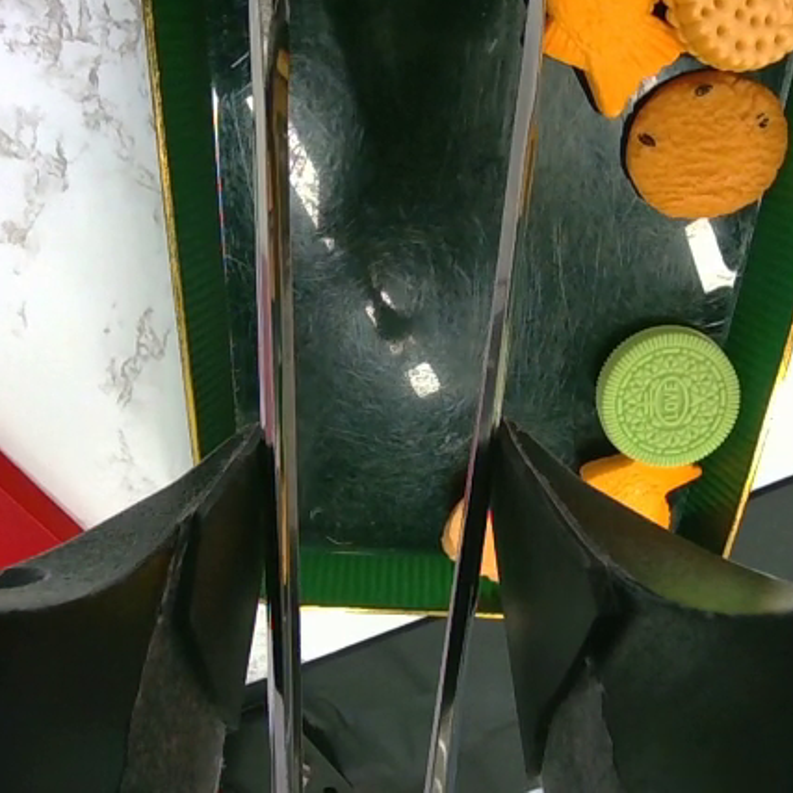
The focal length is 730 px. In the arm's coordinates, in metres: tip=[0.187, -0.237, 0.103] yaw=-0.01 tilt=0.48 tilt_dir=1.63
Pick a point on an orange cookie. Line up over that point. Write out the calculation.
Orange cookie: at (706, 142)
Spot straight below the gripper: (391, 297)
Offset right in the picture ≈ 0.088 m
Offset up in the picture ≈ 0.050 m
Picture right, in the arm's axes = (cos(yaw), sin(yaw)) = (cos(-0.01), sin(-0.01)) = (1.000, -0.010)
Picture up, in the arm's axes = (-sin(yaw), cos(yaw)) = (0.010, 1.000)
Move = offset right × picture right + offset up × picture up = 0.088 × (1.000, -0.010) + 0.050 × (0.010, 1.000) = (0.088, 0.049) m
Target = tip + move = (0.187, -0.237) + (0.088, 0.049) = (0.275, -0.188) m
Length of the move = √(0.088² + 0.049²) = 0.101 m
Lined up to begin with (within 0.02 m)? 0.101 ≥ 0.02, so no
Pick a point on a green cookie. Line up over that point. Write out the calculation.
Green cookie: at (665, 383)
Spot straight below the gripper: (391, 297)
Offset right in the picture ≈ 0.086 m
Offset up in the picture ≈ -0.024 m
Picture right, in the arm's axes = (cos(yaw), sin(yaw)) = (cos(-0.01), sin(-0.01)) = (1.000, -0.010)
Picture up, in the arm's axes = (-sin(yaw), cos(yaw)) = (0.010, 1.000)
Move = offset right × picture right + offset up × picture up = 0.086 × (1.000, -0.010) + (-0.024) × (0.010, 1.000) = (0.086, -0.025) m
Target = tip + move = (0.187, -0.237) + (0.086, -0.025) = (0.273, -0.262) m
Length of the move = √(0.086² + (-0.025)²) = 0.090 m
Lined up to begin with (within 0.02 m)? 0.090 ≥ 0.02, so no
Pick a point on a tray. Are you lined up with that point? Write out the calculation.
Tray: at (405, 45)
Spot straight below the gripper: (391, 297)
Offset right in the picture ≈ 0.004 m
Offset up in the picture ≈ 0.074 m
Picture right, in the arm's axes = (cos(yaw), sin(yaw)) = (cos(-0.01), sin(-0.01)) = (1.000, -0.010)
Picture up, in the arm's axes = (-sin(yaw), cos(yaw)) = (0.010, 1.000)
Move = offset right × picture right + offset up × picture up = 0.004 × (1.000, -0.010) + 0.074 × (0.010, 1.000) = (0.005, 0.074) m
Target = tip + move = (0.187, -0.237) + (0.005, 0.074) = (0.192, -0.163) m
Length of the move = √(0.005² + 0.074²) = 0.074 m
Lined up (within 0.02 m)? 0.074 ≥ 0.02, so no
